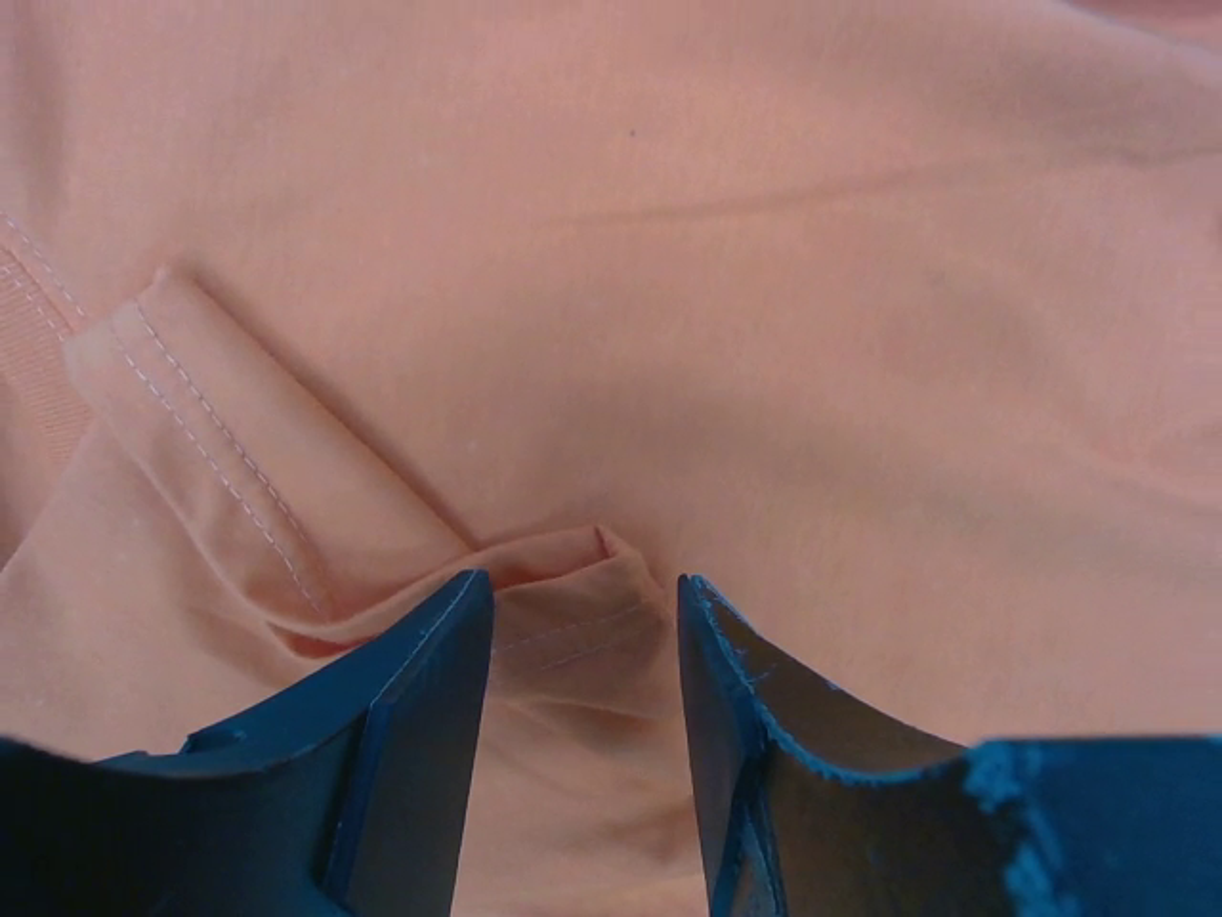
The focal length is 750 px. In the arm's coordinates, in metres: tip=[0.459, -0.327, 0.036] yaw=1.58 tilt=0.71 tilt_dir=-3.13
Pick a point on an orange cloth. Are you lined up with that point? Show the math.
Orange cloth: at (821, 300)
Going straight down, the gripper lands at: (585, 567)
Gap right in the image: about 0.051 m
Gap up in the image: about 0.058 m
Image right, in the arm's axes = (cos(yaw), sin(yaw)) = (cos(1.58), sin(1.58)) = (-0.009, 1.000)
Image up, in the arm's axes = (-sin(yaw), cos(yaw)) = (-1.000, -0.009)
Move = gap right * image right + gap up * image up = 0.051 * (-0.009, 1.000) + 0.058 * (-1.000, -0.009) = (-0.058, 0.050) m
Target = tip + move = (0.459, -0.327) + (-0.058, 0.050) = (0.401, -0.277) m
Length of the move = sqrt((-0.058)^2 + 0.050^2) = 0.077 m
Lined up (within 0.02 m)? 0.077 >= 0.02, so no
